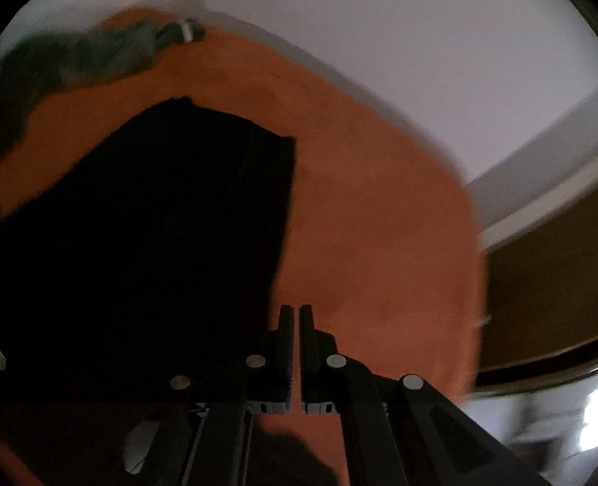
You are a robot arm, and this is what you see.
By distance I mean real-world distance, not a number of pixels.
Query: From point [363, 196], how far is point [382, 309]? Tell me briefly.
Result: Around 20.6 cm, point to point.
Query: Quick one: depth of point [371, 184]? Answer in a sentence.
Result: Point [371, 184] sits about 46.2 cm away.
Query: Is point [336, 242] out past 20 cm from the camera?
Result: Yes.
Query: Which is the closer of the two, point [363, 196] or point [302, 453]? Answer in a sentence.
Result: I'd say point [302, 453].
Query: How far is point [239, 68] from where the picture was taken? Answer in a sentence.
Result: The depth is 44.0 cm.
